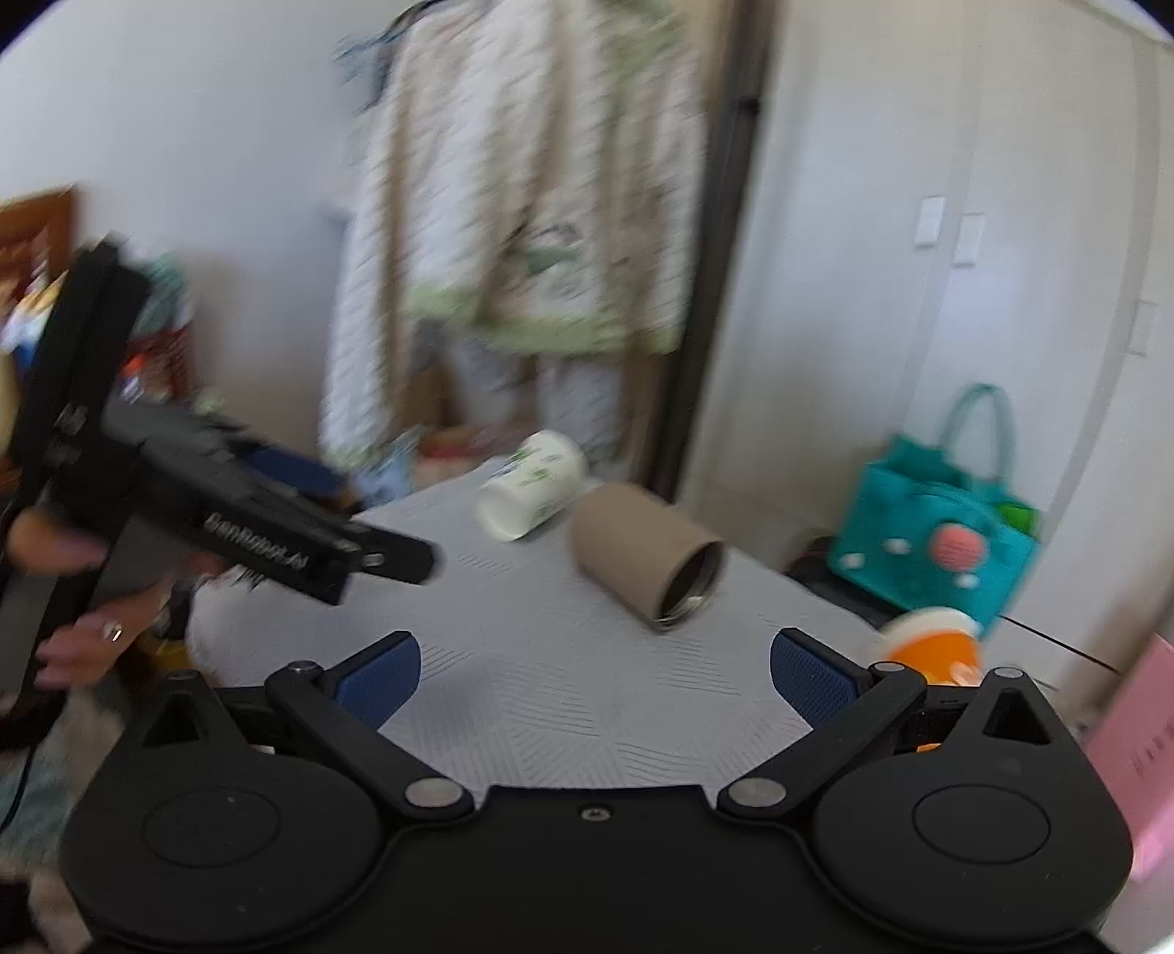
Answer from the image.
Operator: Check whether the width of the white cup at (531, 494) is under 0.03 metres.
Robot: No
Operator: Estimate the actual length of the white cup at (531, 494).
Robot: About 0.109 metres
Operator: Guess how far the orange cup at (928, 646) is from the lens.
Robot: About 0.307 metres
